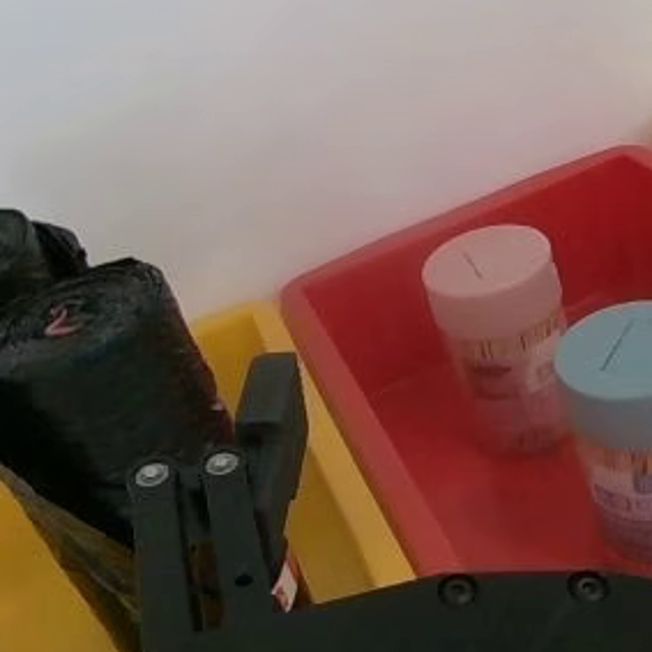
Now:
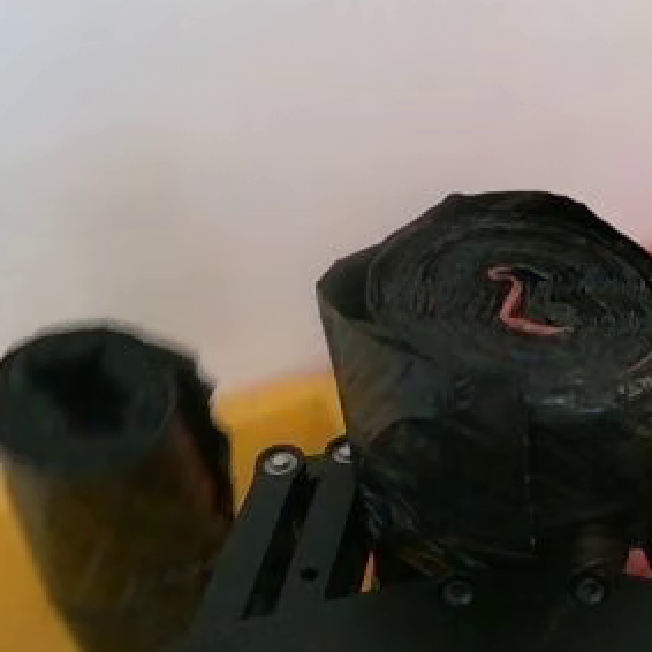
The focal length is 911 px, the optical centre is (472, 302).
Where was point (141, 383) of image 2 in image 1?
[8, 234]
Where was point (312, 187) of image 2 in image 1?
[203, 123]
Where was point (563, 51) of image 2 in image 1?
out of view
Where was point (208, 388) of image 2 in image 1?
[75, 247]
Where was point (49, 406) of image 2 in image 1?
out of view
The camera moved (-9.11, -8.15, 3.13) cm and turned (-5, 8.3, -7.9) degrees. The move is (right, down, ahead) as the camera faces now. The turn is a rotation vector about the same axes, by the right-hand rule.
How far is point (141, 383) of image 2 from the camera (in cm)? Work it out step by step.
Match in image 1: (8, 234)
Lens distortion: small
Without the rotation = (8, 234) rotated by (5, -8.3, 7.9) degrees = (-159, 63)
Parallax in y = 63 - 383 = -320 px
Pixels from centre = 63 - 302 = -239 px
Depth = (focal length * move down - pixels from centre * move ahead) / parallax = (911 * (-8.15) - (-239) * 3.13) / (-320) = (-7424.65 - (-748.07)) / (-320) = -6676.58 / (-320) = 20.9 cm
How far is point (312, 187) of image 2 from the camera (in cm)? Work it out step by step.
Match in image 1: (203, 123)
Lens distortion: small
Without the rotation = (203, 123) rotated by (5, -8.3, 7.9) degrees = (80, -21)
Parallax in x = 80 - 312 = -232 px
Pixels from centre = 80 - 472 = -392 px
Depth = (focal length * move right - pixels from centre * move ahead) / parallax = (911 * (-9.11) - (-392) * 3.13) / (-232) = (-8299.21 - (-1226.96)) / (-232) = -7072.25 / (-232) = 30.5 cm
